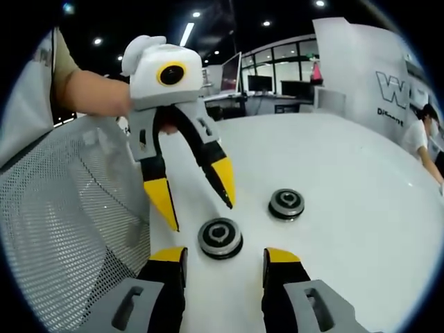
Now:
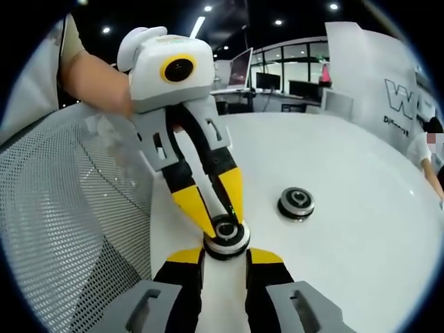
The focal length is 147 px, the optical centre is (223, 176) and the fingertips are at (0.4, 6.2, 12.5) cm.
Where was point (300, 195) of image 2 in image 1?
[289, 196]
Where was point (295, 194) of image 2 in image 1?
[285, 195]
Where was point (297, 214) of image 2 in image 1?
[287, 214]
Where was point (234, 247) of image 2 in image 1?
[226, 248]
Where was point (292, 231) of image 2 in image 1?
[283, 231]
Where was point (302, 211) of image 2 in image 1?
[292, 212]
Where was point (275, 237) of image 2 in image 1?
[267, 237]
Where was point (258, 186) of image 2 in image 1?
[249, 190]
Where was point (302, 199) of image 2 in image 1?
[291, 200]
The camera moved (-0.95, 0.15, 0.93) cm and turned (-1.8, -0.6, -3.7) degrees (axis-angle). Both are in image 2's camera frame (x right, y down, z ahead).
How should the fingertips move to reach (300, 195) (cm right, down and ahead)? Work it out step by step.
Same point in image 1: (289, 196)
Lens distortion: too large to triangulate
Estimated depth ~ 15.2 cm
Right of the camera ~ 8.8 cm
Down from the camera ~ 2.2 cm
From the fingertips = (right, down, depth) - fingertips = (8.8, 2.2, 15.2) - (0.4, 6.2, 12.5) = (8.4, -4.0, 2.7) cm
Between the fingers? no
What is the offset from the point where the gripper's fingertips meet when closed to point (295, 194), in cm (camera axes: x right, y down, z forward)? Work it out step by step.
Same point in image 1: (285, 195)
Lens distortion: too large to triangulate
Estimated depth ~ 15.4 cm
Right of the camera ~ 8.3 cm
Down from the camera ~ 2.1 cm
From the fingertips = (right, down, depth) - fingertips = (8.3, 2.1, 15.4) - (0.4, 6.2, 12.5) = (7.9, -4.1, 2.9) cm
Between the fingers? no
